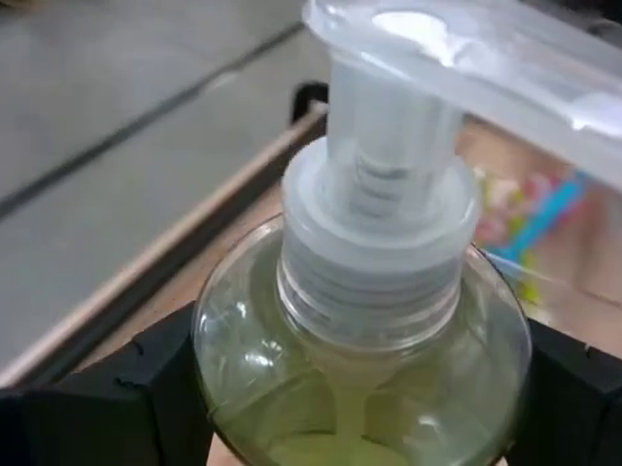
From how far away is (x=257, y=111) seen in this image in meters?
2.083

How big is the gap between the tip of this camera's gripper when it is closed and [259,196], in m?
0.411

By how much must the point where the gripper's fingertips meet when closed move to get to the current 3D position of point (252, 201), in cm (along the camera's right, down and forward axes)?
(-8.1, -5.8, 39.1)

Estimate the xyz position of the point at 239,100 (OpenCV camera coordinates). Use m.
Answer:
(-0.365, -0.673, 2.133)

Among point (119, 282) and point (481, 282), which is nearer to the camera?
point (481, 282)

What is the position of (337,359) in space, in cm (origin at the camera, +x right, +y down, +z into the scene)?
(0.4, 2.1, 7.1)

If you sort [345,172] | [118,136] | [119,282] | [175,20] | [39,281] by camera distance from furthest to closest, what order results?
[175,20] > [118,136] > [39,281] > [119,282] > [345,172]

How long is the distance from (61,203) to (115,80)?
0.854 meters

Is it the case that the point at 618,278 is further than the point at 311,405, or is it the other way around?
the point at 618,278

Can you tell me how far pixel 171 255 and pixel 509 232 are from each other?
0.376m

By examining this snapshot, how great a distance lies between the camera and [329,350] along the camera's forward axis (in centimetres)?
7.1

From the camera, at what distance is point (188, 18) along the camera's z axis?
2.645m

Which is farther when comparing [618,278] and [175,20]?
[175,20]

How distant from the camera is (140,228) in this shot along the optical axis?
5.001 ft

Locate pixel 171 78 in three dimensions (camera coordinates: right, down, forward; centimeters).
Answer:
(-72.3, -80.3, 218.0)

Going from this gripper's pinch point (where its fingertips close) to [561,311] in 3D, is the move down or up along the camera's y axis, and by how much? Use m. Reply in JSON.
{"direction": "down", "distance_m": 0.061}

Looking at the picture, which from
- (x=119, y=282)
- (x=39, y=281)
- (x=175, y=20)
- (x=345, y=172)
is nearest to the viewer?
(x=345, y=172)

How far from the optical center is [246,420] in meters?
0.072

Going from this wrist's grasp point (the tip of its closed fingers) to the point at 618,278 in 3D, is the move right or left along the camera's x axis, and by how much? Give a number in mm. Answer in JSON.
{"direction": "right", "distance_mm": 336}

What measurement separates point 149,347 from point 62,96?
232.0cm

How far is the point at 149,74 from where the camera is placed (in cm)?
218.3

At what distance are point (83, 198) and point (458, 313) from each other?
1757mm

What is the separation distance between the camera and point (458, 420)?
0.072 meters

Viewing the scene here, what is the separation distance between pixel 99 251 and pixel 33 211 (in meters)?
0.326

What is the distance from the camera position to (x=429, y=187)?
0.062 metres

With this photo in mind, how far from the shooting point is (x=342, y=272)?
0.209 ft

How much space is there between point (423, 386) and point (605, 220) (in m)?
0.580
